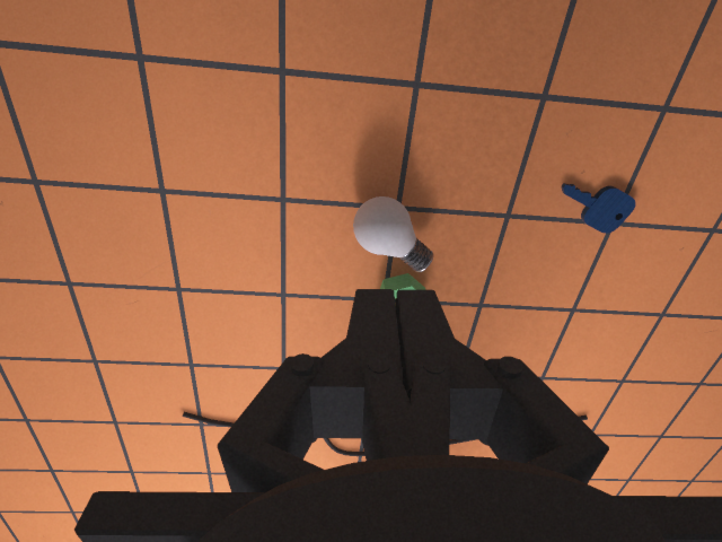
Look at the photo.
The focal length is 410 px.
forward distance from the jaw tips along the gripper's axis to the bulb: 82 mm
the key left-right relation to gripper: right
nearer jaws the spot at (97, 105) vs the spot at (251, 3): the spot at (251, 3)
the spot at (219, 177) left/right of gripper: left
remaining stroke from the fingertips to the key: 111 mm
